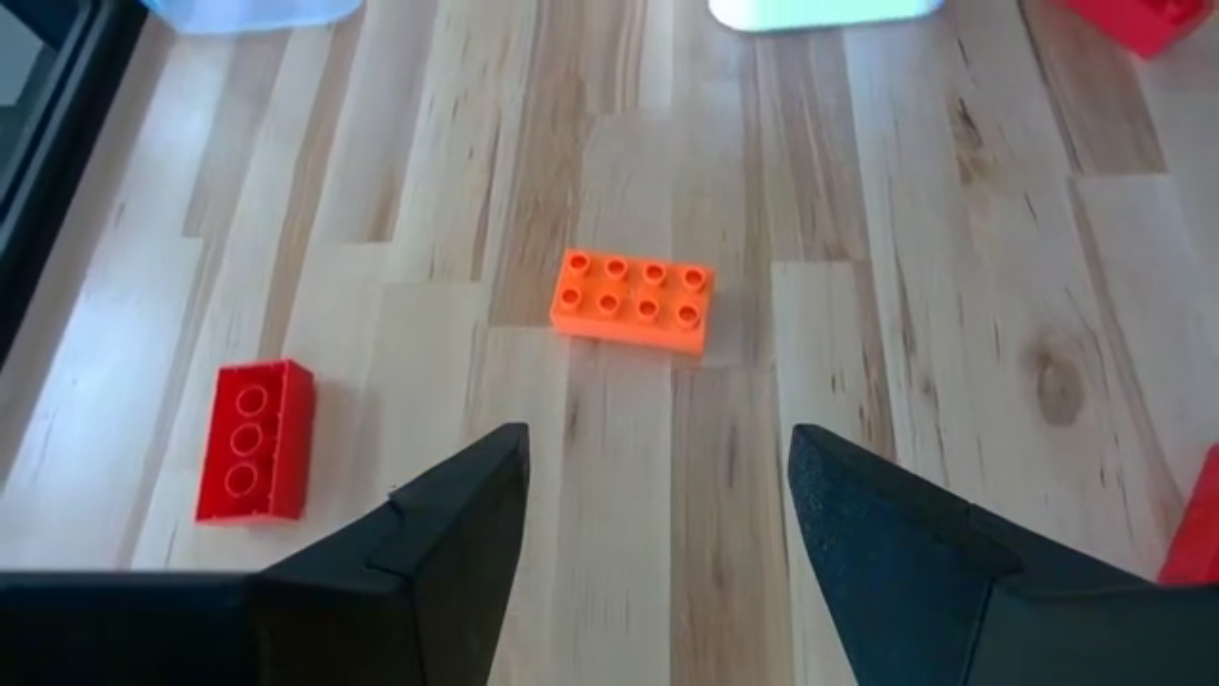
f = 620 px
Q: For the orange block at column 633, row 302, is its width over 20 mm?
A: Yes.
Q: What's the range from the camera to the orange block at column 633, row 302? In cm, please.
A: 25.3 cm.
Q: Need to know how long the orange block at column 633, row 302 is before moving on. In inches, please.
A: 2.5 in.
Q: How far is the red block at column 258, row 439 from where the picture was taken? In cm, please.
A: 25.2 cm.
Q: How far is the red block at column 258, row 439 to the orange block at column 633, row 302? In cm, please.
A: 16.4 cm.
